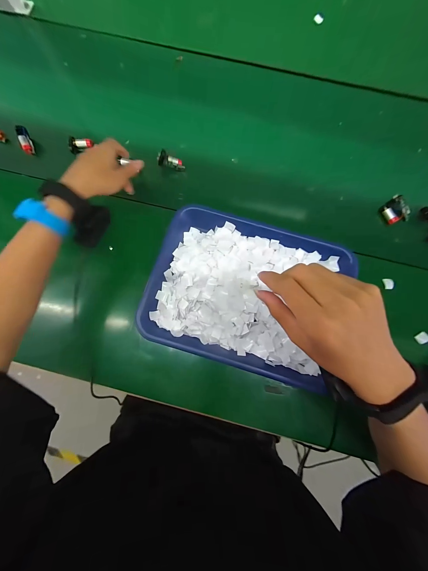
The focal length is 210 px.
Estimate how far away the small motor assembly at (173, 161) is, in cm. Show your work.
Edge pixels: (157, 159), (184, 166)
Physical span ≈ 5.8 cm
Span in pixels = √((184 - 157)² + (166 - 159)²) = 28 px
Distance = focal length × physical span / span in pixels = 210 × 5.8 / 28 = 43.5 cm
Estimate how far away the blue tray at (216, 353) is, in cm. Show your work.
Edge pixels: (170, 222), (356, 277)
Physical span ≈ 33.5 cm
Span in pixels = √((356 - 170)² + (277 - 222)²) = 194 px
Distance = focal length × physical span / span in pixels = 210 × 33.5 / 194 = 36.3 cm
